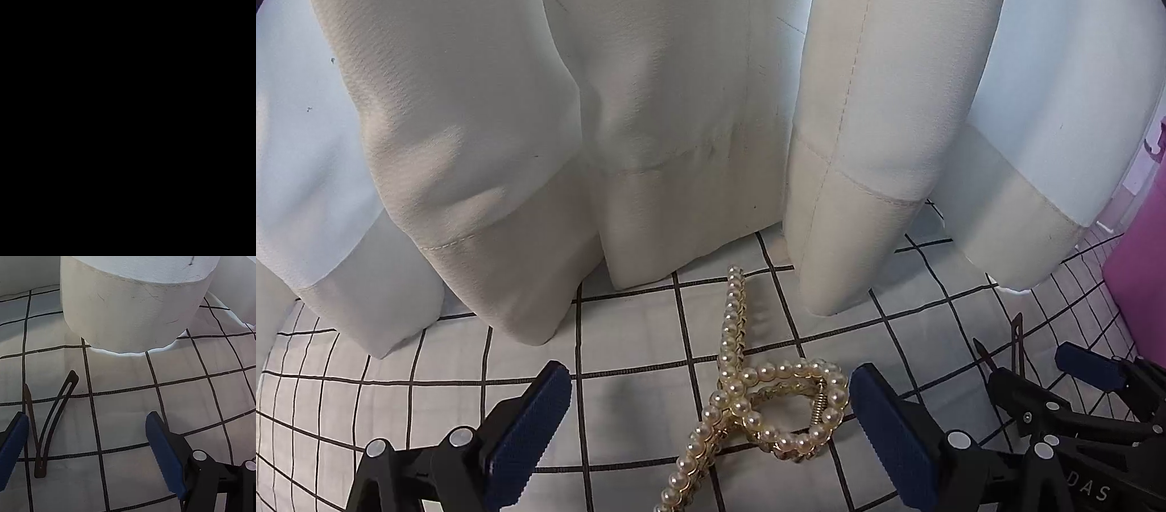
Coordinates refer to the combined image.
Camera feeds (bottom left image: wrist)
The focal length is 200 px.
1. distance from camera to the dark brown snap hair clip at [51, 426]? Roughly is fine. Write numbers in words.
Eleven centimetres
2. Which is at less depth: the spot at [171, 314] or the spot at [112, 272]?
The spot at [112, 272]
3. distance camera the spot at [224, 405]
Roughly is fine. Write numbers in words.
Fourteen centimetres
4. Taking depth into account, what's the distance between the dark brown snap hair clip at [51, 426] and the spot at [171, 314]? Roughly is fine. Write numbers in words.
Ten centimetres
